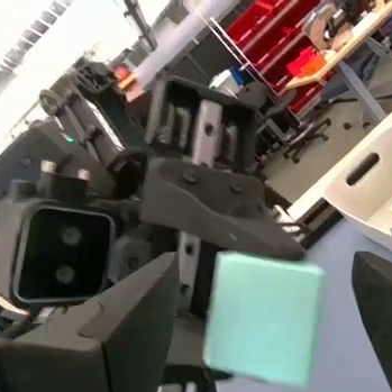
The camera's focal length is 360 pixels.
What's the actual width across the cube at x=261, y=320?
[a] 10.4 cm
[b] 2.9 cm
[c] 1.5 cm
[d] 5.5 cm
Answer: b
In this picture, how far from the camera is the cube at x=261, y=320?
[a] 9.8 cm
[b] 5.3 cm
Answer: a
